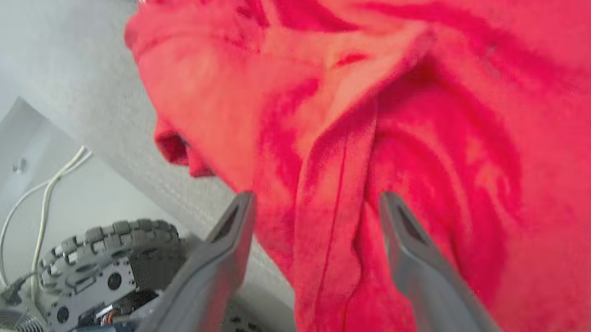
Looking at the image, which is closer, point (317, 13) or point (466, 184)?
point (466, 184)

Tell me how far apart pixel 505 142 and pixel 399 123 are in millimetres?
44

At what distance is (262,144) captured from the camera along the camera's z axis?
146mm

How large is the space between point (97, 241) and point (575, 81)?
517mm

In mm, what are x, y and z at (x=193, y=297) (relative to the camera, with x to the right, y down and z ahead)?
(-23, 30, 71)

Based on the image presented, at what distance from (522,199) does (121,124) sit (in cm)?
25.4

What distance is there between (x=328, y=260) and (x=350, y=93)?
0.239 ft

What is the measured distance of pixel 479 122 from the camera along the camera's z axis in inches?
5.22

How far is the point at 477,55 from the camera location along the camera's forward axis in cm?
13.8

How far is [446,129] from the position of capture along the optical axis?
13.7cm

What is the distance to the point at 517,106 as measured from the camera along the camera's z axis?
12.8cm

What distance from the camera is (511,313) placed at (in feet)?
0.380

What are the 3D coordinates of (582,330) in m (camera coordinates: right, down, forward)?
(0.111, 0.064, 0.108)

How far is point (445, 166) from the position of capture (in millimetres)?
132

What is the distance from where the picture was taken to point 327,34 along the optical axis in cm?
15.7

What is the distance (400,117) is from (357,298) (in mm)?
85

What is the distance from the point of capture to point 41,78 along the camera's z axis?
0.292 meters

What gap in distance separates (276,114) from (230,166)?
1.29 inches

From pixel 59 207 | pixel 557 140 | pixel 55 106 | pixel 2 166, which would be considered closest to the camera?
pixel 557 140

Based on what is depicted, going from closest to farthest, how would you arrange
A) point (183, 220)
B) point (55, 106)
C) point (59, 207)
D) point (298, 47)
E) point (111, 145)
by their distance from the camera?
1. point (298, 47)
2. point (183, 220)
3. point (111, 145)
4. point (55, 106)
5. point (59, 207)

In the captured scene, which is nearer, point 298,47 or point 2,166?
point 298,47

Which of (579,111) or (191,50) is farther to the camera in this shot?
(191,50)

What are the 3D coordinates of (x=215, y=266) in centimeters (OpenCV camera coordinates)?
(-2.1, 2.6, 8.0)
